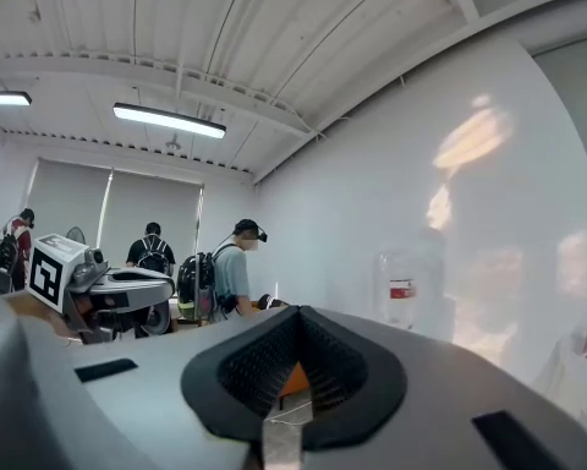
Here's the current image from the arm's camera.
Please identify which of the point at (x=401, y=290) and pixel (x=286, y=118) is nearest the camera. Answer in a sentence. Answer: I'd say the point at (x=401, y=290).
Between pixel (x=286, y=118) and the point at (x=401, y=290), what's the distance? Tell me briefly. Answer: ~1.85m
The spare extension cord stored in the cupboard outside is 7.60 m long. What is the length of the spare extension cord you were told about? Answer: 7.60 m
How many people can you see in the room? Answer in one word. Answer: Three
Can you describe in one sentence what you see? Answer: Past a gripper with dark textured fingers, I see a white-walled room where people wearing backpacks stand near windows with closed grey blinds, with a large clear bottle with a red label by the wall on the right.
